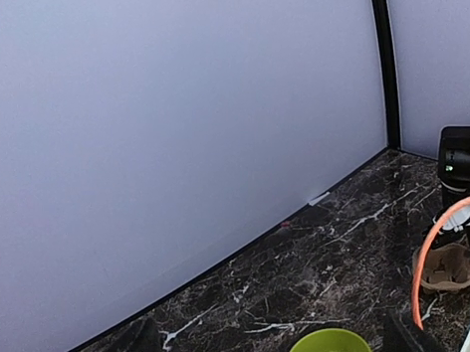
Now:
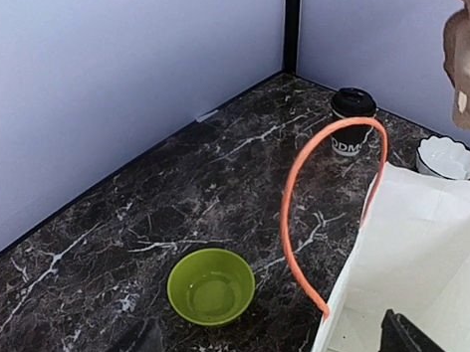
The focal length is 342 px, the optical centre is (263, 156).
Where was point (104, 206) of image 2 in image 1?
[220, 289]
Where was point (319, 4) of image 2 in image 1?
[414, 76]
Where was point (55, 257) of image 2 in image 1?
[169, 335]
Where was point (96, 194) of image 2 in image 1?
[211, 277]
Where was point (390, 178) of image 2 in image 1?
out of view
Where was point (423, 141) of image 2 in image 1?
out of view
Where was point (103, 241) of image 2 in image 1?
[219, 322]
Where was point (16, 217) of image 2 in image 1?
[131, 296]
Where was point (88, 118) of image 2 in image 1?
[203, 205]
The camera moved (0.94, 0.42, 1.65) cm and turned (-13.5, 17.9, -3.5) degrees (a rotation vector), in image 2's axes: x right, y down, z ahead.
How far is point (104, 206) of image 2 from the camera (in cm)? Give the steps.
In image 1: (220, 289)
Lens distortion: too large to triangulate
Depth by eye ≈ 57.2 cm
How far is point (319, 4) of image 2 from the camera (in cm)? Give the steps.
In image 1: (414, 76)
Lens distortion: too large to triangulate
Depth by eye ≈ 85.6 cm
